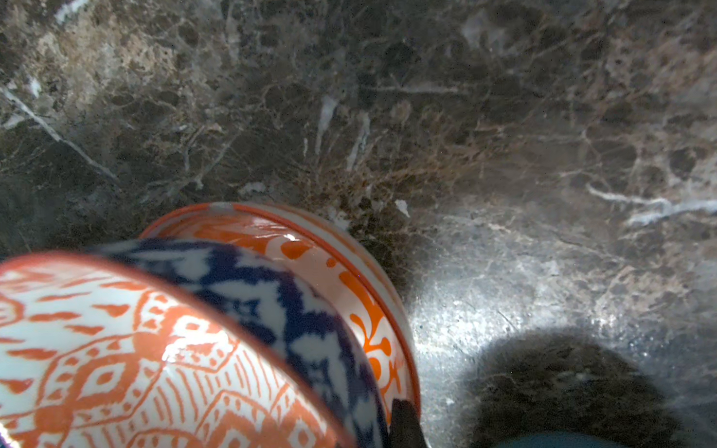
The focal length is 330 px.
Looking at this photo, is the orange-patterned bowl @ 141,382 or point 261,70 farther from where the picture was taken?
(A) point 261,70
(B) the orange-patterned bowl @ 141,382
(A) point 261,70
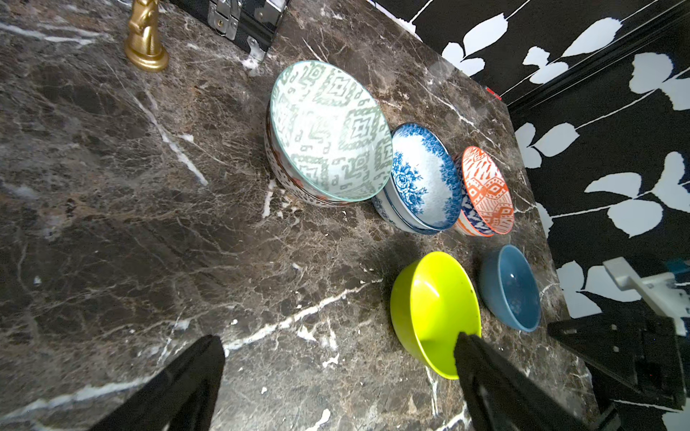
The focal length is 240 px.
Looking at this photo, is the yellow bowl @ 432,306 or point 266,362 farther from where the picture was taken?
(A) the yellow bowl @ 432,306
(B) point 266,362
(A) the yellow bowl @ 432,306
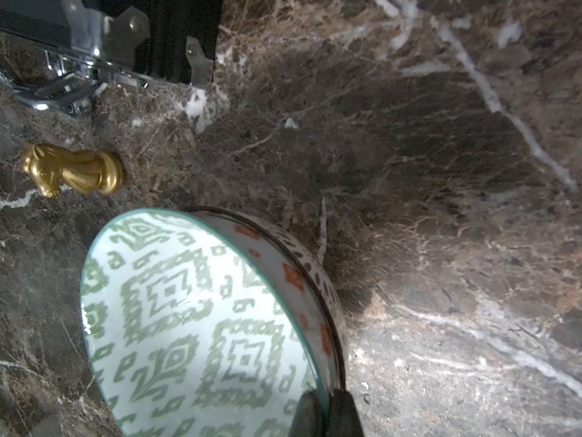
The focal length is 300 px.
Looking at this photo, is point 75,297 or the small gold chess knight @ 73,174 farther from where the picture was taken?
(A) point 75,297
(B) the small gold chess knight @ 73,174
(A) point 75,297
